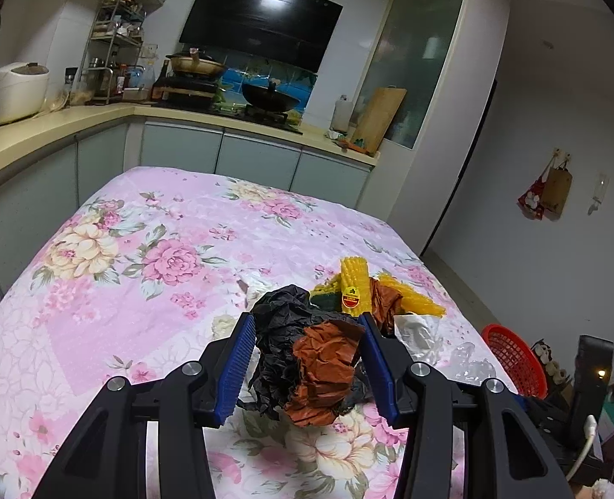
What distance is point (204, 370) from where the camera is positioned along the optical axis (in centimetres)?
7.0

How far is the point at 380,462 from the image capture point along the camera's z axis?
0.506ft

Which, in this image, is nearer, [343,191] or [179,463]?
[179,463]

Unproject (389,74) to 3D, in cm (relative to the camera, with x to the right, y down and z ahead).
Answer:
(47.8, -101.0, 121.7)

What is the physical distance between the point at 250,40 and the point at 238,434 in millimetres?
1659

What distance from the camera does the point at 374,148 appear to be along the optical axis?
121.8 cm

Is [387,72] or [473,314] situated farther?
[473,314]

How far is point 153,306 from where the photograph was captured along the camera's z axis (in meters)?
0.222

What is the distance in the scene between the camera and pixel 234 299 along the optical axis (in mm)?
273

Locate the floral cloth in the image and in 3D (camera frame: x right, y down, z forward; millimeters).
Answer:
(141, 245), at (-208, -7, 285)

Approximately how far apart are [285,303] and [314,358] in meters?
0.042

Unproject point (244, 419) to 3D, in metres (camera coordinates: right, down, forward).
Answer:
(-0.046, 0.126, 0.162)

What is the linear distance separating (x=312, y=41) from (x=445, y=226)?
2.068 m

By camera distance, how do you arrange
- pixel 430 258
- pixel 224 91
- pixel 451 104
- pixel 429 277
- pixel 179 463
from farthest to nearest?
pixel 430 258 > pixel 224 91 > pixel 451 104 > pixel 429 277 > pixel 179 463

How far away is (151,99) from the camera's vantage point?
1.122 meters

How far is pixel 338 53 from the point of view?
1.353 meters

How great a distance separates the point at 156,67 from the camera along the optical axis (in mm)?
1078

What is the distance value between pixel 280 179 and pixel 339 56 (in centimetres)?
100.9
